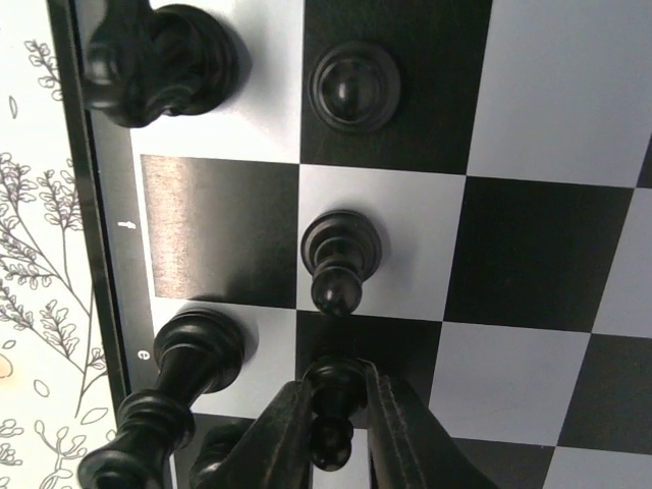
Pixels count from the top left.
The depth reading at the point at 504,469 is 0.106 m.
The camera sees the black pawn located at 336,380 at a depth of 0.093 m.
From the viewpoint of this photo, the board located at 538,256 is 0.086 m away.
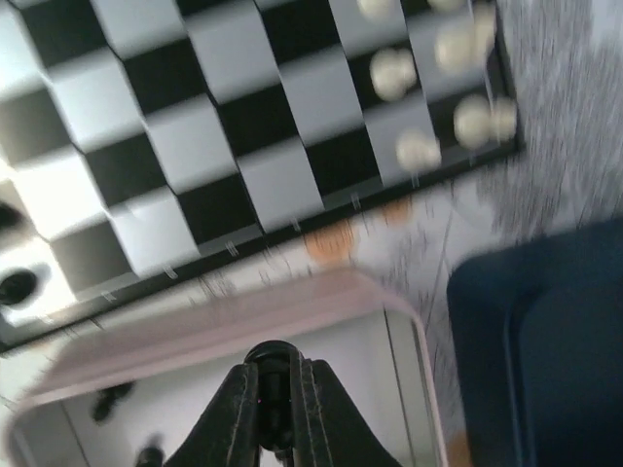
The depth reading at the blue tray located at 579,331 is 0.269 m.
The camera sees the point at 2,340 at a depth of 0.185 m.
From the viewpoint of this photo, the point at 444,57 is 0.202 m away.
